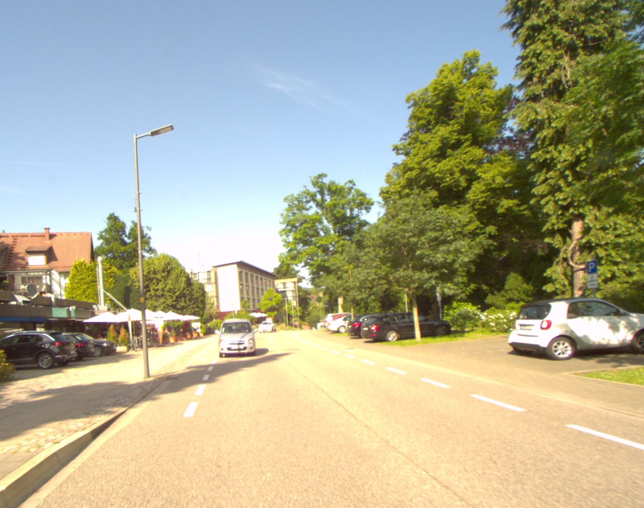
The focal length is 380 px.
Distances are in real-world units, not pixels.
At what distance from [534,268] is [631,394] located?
28248 millimetres

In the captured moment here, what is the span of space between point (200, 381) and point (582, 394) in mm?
8338

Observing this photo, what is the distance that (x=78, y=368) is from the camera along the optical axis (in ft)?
44.7

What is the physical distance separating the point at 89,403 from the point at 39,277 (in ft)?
153

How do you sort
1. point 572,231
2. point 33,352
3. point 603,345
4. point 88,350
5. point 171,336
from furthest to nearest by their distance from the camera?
point 171,336 > point 572,231 > point 88,350 > point 33,352 > point 603,345

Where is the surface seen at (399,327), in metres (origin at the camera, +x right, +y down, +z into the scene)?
(3.63, 3.77, 20.23)

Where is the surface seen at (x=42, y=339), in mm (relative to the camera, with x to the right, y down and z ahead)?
(-11031, 3170, 12781)

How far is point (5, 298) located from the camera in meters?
20.6

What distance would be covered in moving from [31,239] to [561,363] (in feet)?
190

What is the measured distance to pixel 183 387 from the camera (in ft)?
29.6

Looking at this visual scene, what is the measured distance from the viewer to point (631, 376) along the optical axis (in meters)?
9.12

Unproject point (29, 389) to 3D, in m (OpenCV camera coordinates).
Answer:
(-7.81, 3.50, 8.34)

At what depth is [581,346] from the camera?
36.0 ft

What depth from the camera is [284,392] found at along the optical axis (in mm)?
8373

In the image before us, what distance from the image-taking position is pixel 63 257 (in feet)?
148

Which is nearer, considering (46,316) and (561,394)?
(561,394)

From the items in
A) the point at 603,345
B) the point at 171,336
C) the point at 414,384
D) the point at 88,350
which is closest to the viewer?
the point at 414,384

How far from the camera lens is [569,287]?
27.9 m

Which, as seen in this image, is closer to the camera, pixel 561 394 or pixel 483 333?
pixel 561 394

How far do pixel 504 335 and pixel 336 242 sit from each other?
2682 centimetres

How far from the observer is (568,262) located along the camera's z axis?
28.5 m

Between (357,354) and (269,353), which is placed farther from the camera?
(269,353)

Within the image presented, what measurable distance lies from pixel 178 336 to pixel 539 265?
29.6m
